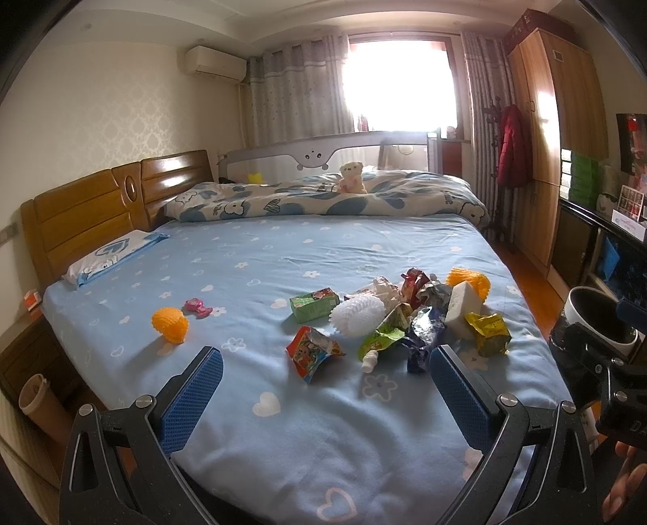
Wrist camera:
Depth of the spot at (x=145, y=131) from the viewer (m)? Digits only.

1.23

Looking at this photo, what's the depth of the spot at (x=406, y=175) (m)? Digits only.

1.35

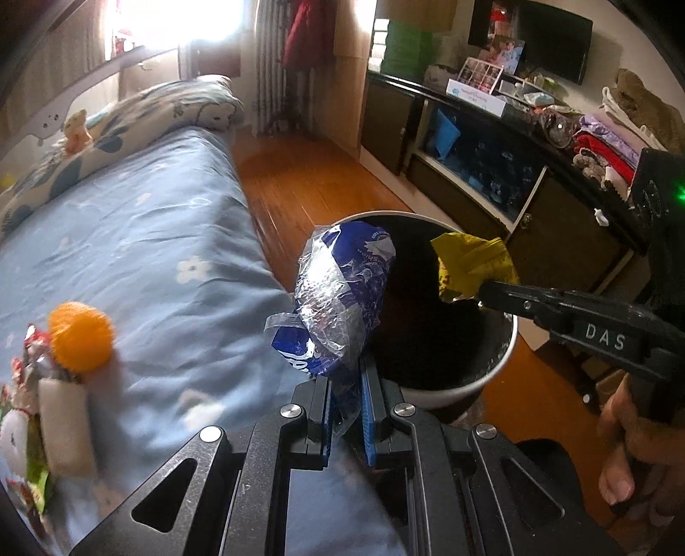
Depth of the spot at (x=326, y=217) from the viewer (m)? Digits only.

1.17

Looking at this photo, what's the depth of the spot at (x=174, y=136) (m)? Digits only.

0.56

